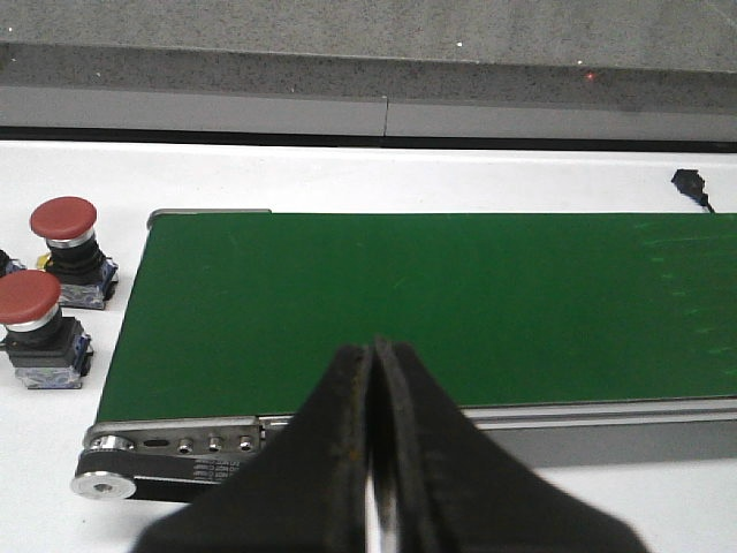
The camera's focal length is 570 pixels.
Prompt: Determine whether the green conveyor belt is within 10 cm of the end-effector fingertips.
Response: No

Prompt: Determine whether the red button at pixel (65, 218) is within 50 cm of the end-effector fingertips.
Response: Yes

